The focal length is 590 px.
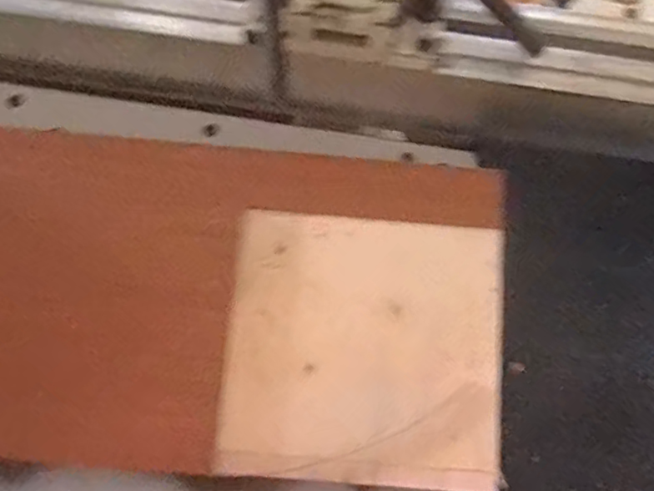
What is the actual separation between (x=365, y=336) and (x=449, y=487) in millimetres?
133

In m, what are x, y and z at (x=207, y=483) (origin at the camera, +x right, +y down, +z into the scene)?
(-0.096, 0.190, 0.465)

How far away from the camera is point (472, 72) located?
1.518 feet

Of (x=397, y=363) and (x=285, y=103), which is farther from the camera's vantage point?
(x=285, y=103)

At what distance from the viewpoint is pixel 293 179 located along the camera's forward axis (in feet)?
1.601

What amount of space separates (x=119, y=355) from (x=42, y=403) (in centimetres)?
7.2

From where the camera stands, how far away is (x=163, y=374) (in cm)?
47.2

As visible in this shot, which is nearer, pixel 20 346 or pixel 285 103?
pixel 20 346

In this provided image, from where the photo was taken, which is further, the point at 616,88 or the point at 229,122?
the point at 229,122

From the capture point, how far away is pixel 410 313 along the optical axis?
48.2 cm

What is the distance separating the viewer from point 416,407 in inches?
18.13

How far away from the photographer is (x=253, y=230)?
0.485 m

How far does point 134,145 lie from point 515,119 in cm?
34.0

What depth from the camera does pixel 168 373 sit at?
0.472 meters

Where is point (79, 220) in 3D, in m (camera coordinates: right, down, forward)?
(-0.206, -0.020, 0.486)

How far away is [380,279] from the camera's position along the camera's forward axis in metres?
0.489

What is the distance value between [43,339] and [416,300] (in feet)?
1.008

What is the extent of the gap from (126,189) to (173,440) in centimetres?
20.8

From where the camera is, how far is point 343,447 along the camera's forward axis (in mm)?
453

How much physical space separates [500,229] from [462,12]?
177 mm

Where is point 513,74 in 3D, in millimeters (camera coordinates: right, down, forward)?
(146, -133, 462)
